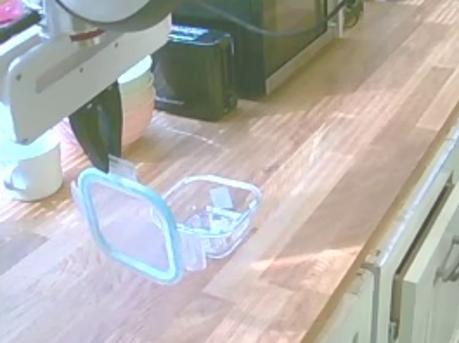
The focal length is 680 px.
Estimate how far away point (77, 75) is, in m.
0.58
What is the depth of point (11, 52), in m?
0.52
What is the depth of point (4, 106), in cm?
53.0
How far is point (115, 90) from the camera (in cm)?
63.7
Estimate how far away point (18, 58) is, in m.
0.52
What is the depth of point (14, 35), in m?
0.52
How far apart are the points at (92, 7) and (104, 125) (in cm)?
25.0
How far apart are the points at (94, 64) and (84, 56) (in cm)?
1.4
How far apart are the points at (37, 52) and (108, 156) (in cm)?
16.2
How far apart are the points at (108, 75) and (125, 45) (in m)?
0.03
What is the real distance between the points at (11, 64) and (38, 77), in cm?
3.2
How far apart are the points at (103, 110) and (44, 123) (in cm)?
8.4
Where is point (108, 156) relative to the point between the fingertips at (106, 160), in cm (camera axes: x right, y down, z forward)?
0.5, -0.4, -1.9
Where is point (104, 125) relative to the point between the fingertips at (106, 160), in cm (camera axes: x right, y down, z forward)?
0.5, -3.4, -4.0
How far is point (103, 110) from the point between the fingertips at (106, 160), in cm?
6.6
